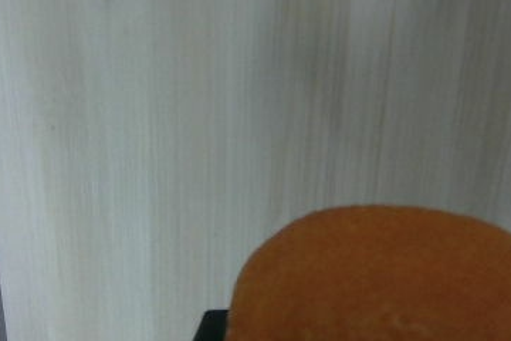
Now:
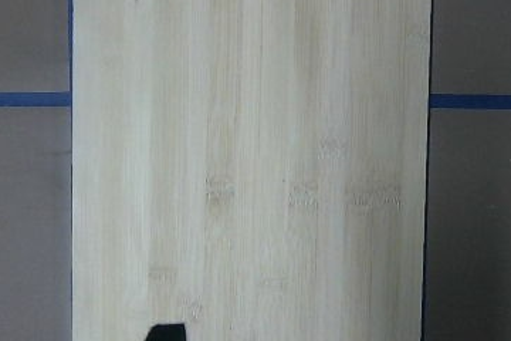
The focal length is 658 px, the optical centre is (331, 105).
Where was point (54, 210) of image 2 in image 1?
out of view
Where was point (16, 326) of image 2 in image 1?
out of view
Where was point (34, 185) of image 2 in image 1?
out of view
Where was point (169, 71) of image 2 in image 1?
[187, 146]
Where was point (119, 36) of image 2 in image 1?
[75, 69]
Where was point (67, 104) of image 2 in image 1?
out of view
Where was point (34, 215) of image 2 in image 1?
out of view
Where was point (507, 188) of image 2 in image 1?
out of view
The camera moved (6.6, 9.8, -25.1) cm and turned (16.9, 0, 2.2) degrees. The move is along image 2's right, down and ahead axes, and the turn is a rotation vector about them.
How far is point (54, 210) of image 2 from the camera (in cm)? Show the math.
In image 1: out of view, so can't triangulate
Estimated depth ≈ 46.4 cm
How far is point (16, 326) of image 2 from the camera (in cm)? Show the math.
In image 1: out of view, so can't triangulate
Estimated depth ≈ 46.8 cm
